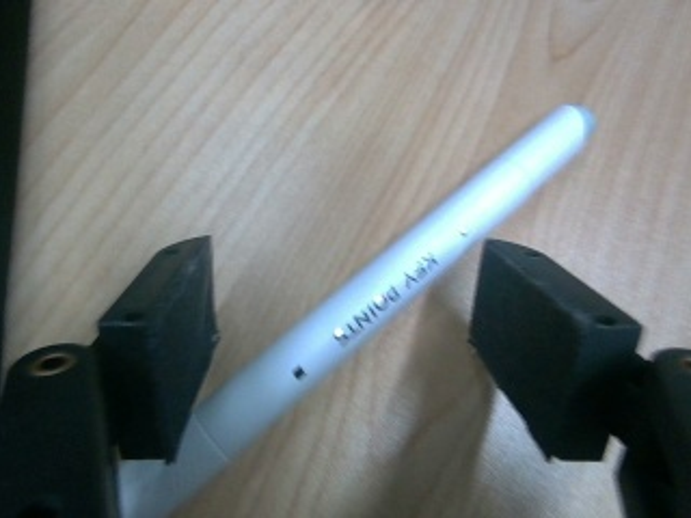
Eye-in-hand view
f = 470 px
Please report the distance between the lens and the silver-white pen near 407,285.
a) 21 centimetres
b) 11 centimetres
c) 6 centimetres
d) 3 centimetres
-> b
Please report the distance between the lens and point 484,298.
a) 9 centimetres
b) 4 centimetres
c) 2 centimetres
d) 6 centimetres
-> a
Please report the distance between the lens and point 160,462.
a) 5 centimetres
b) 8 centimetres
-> b
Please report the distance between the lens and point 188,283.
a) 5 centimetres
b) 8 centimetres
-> b
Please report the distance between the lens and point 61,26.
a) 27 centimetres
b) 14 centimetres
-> b
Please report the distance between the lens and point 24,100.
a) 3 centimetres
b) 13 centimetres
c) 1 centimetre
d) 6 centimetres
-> b
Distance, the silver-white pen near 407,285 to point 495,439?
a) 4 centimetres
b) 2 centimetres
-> a
